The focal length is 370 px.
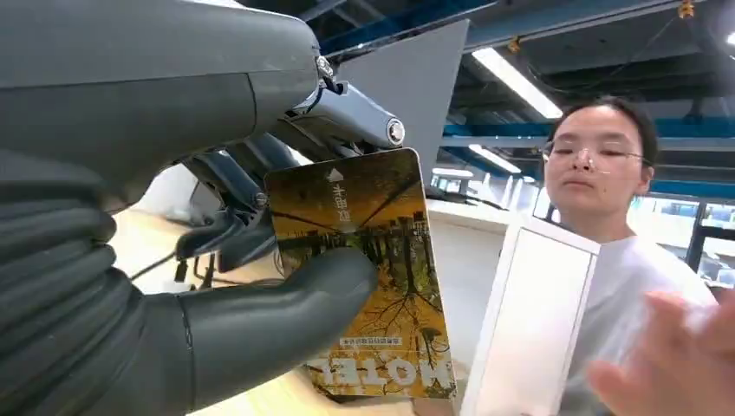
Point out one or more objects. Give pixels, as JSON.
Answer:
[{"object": "card", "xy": [368, 235]}]

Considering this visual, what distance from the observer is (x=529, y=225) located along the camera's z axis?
39.5 centimetres
